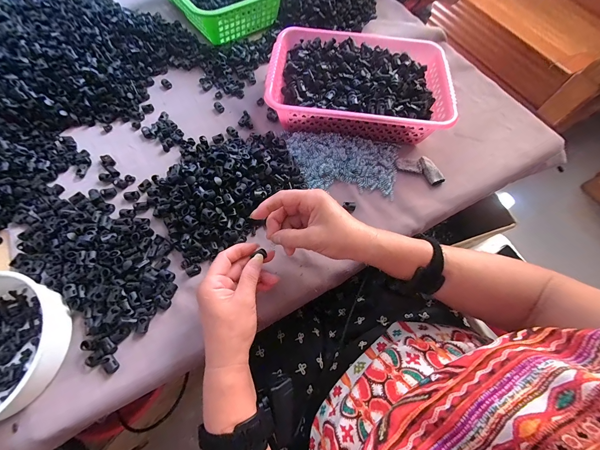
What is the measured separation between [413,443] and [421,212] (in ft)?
1.020

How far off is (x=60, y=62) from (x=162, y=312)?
48.4 centimetres

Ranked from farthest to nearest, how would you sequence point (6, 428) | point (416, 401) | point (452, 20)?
point (452, 20) > point (6, 428) > point (416, 401)

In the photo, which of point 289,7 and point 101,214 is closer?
point 101,214

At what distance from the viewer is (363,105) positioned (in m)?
0.425

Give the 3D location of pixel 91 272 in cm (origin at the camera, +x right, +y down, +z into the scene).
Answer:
(-27.0, 6.2, 34.2)

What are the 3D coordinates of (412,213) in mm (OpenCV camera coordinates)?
(179, -18, 422)

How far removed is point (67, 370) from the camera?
1.013 ft

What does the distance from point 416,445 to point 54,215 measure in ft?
1.684

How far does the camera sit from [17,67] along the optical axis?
451 millimetres

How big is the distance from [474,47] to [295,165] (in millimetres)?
1345

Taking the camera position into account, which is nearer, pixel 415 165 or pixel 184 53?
pixel 415 165

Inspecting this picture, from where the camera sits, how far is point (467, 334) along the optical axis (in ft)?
1.064

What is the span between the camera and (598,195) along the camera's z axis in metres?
1.087

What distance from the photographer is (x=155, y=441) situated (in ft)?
2.360

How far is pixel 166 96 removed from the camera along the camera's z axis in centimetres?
51.6

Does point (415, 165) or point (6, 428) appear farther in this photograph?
point (415, 165)

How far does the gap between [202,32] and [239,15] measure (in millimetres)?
107

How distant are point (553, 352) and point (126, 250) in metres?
0.466

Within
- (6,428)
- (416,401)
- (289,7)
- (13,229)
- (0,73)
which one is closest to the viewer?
(416,401)

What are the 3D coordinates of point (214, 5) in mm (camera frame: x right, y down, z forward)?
(-204, -523, 629)

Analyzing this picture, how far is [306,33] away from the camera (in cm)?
50.0

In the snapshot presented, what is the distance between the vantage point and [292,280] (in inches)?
14.41
